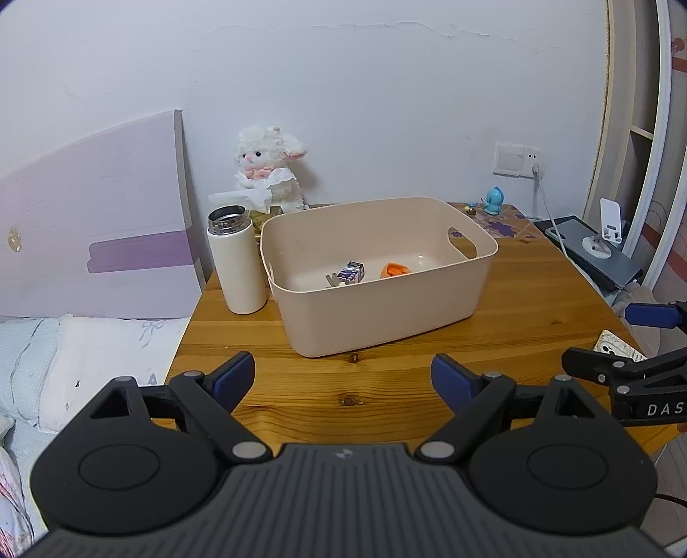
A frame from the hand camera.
Operator: From this vantage point, how far off is the phone at column 615, row 346? No need to be exact. Write numbers in words.
Robot: Thirteen inches.
Operator: What's the camera depth reading for the small purple box at column 351, row 273? No need to be exact. Write numbers in words.
Robot: Nineteen inches.
Operator: Which is further into the scene, the white flask at column 235, row 261 or the plush lamb at column 268, row 168?
Robot: The plush lamb.
Operator: The beige plastic bin at column 387, row 318 closer than 6 inches to the lens?
Robot: Nope.
